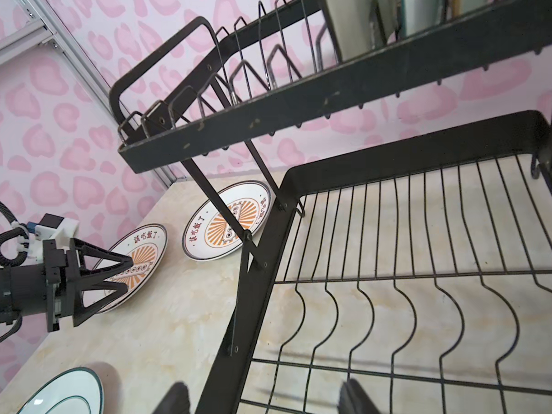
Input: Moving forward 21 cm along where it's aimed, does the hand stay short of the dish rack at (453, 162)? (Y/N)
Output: Y
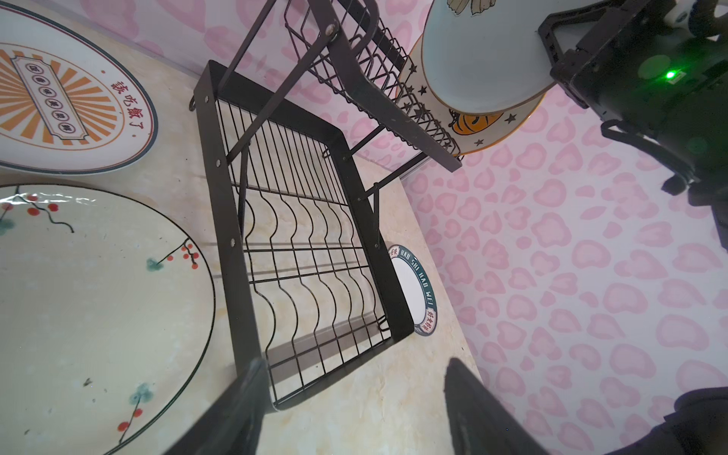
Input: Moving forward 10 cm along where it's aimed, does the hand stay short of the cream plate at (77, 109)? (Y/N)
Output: Y
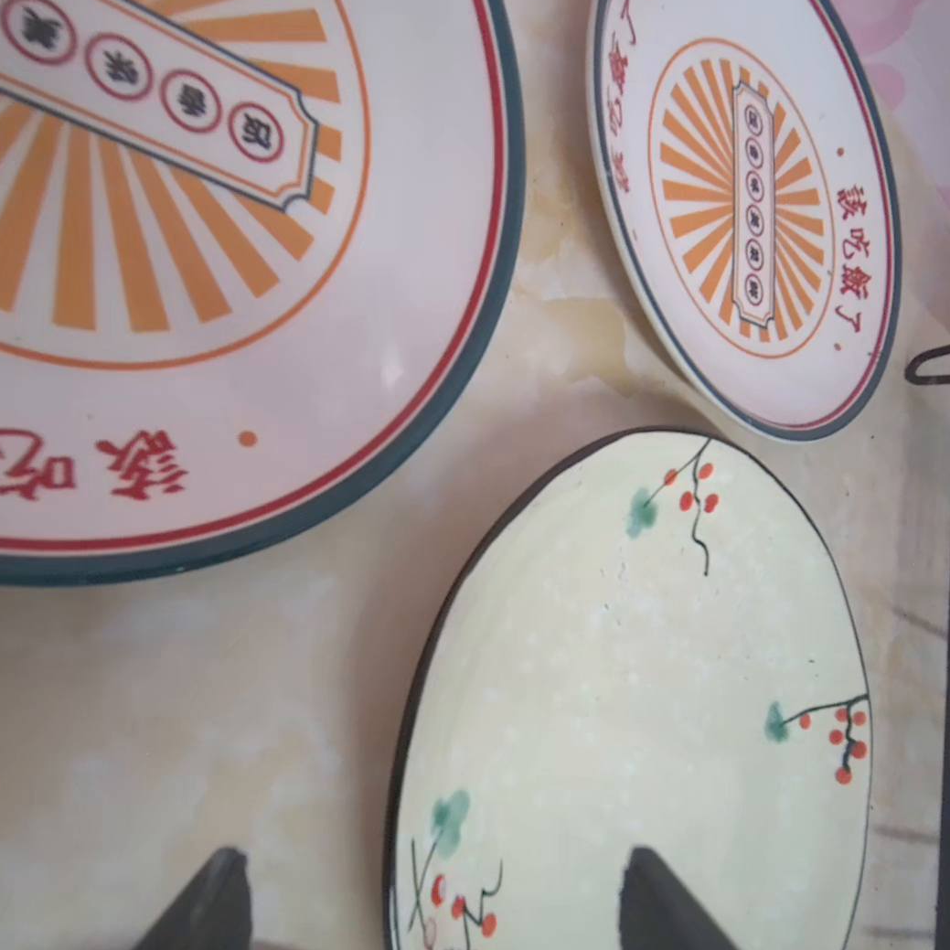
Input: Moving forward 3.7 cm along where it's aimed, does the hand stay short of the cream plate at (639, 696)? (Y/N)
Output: Y
